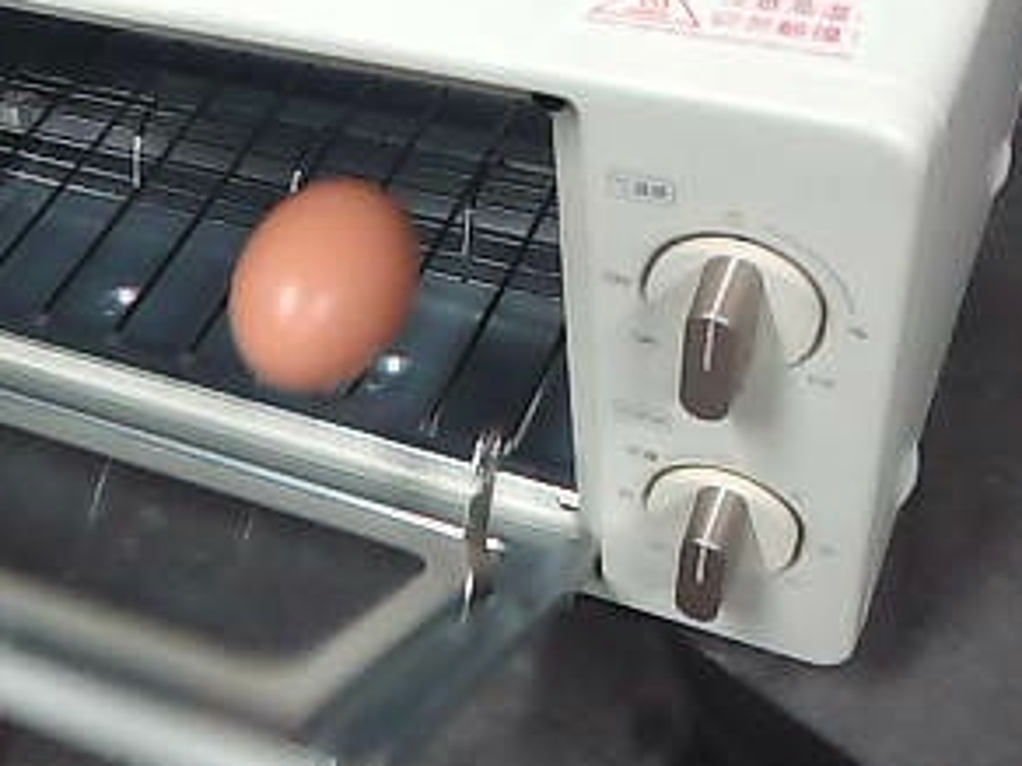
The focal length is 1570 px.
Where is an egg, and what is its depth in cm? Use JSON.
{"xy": [330, 260], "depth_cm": 40.3}
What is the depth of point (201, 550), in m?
0.485
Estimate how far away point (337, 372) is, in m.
0.411
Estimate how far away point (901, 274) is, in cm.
29.6
